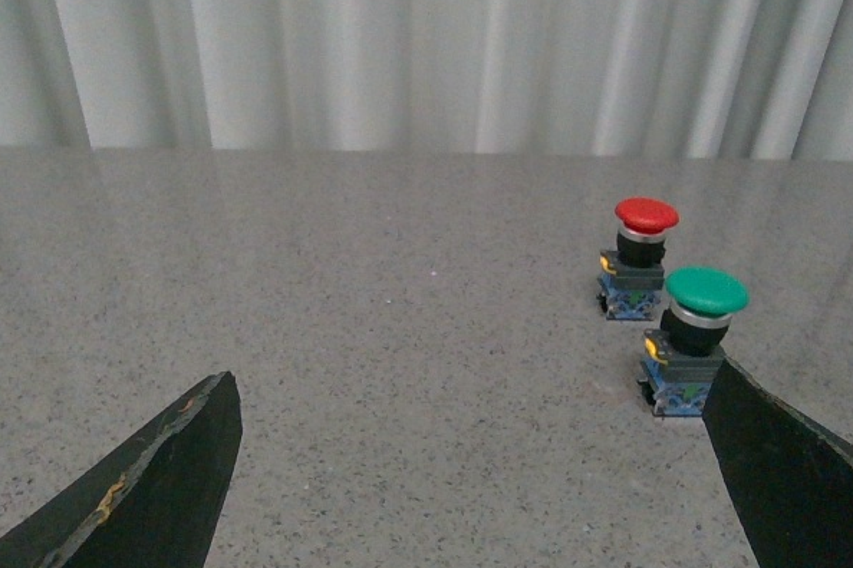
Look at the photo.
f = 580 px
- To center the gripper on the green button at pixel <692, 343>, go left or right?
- Relative to my fingers, the green button at pixel <692, 343> is on my right.
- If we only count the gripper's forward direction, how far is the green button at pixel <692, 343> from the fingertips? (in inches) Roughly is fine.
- Looking down the gripper's axis, the fingertips are behind the green button at pixel <692, 343> by 6 in.
